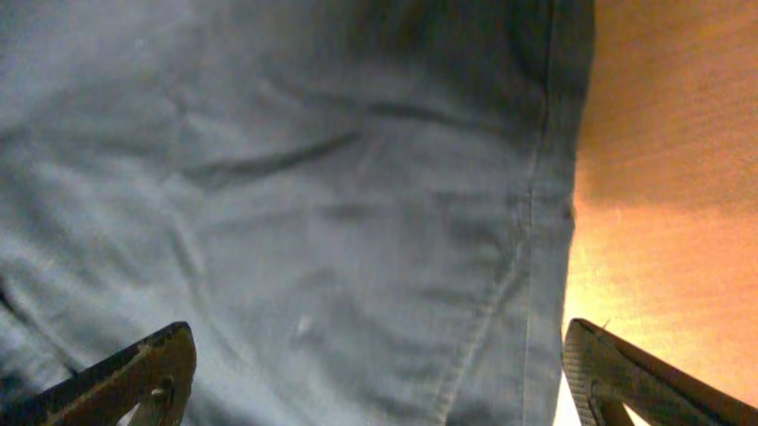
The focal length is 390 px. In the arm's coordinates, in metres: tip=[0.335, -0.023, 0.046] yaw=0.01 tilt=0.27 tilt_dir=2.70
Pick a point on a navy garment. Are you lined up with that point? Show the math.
Navy garment: at (288, 160)
Spot straight below the gripper: (412, 255)
Error right in the picture ≈ -0.050 m
Error up in the picture ≈ 0.035 m
Picture right, in the arm's axes = (cos(yaw), sin(yaw)) = (cos(0.01), sin(0.01)) = (1.000, 0.010)
Picture up, in the arm's axes = (-sin(yaw), cos(yaw)) = (-0.010, 1.000)
Move = error right * picture right + error up * picture up = -0.050 * (1.000, 0.010) + 0.035 * (-0.010, 1.000) = (-0.050, 0.035) m
Target = tip + move = (0.335, -0.023) + (-0.050, 0.035) = (0.285, 0.012) m
Distance to move = sqrt((-0.050)^2 + 0.035^2) = 0.061 m
Lined up (within 0.02 m)? 0.061 >= 0.02, so no
